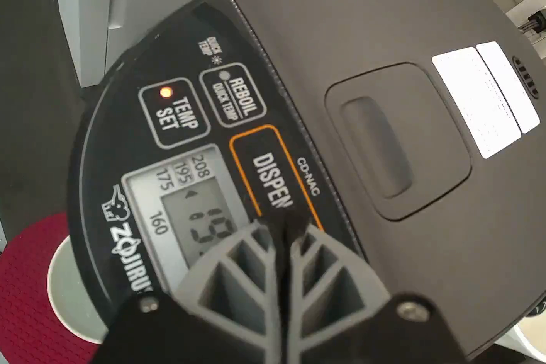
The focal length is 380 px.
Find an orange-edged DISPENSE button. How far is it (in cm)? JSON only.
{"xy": [260, 152], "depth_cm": 12.8}
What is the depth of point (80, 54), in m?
0.336
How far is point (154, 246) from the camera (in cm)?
10.7
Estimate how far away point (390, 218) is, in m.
0.136
